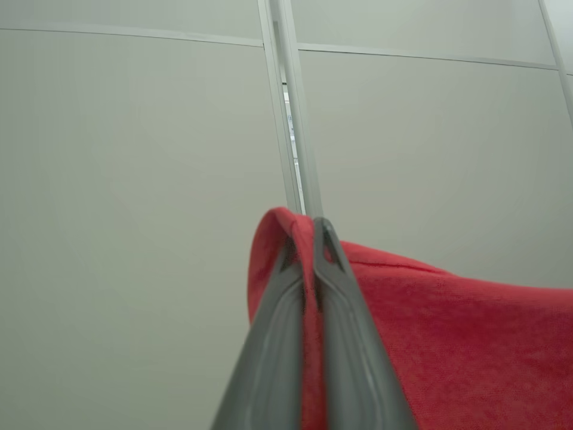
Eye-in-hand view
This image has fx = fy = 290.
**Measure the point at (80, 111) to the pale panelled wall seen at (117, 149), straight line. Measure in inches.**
Roughly 3.4 inches

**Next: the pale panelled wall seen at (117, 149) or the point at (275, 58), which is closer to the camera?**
The pale panelled wall seen at (117, 149)

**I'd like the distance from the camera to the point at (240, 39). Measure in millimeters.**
Roughly 615 millimeters

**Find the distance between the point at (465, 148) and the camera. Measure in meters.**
Roughly 0.733 meters

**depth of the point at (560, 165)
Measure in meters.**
Roughly 0.812 meters

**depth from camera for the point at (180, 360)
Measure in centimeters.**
Roughly 54.2 centimeters

